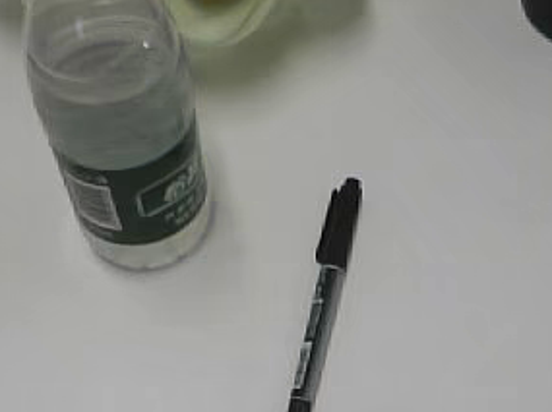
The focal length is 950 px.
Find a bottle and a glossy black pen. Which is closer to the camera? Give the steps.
Bottle: pixel (107, 60), depth ≈ 32.2 cm
Glossy black pen: pixel (343, 202), depth ≈ 42.5 cm
Depths: 32.2 < 42.5
Closer to the camera: bottle
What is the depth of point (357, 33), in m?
0.490
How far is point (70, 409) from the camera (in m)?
0.393
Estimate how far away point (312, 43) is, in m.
0.488
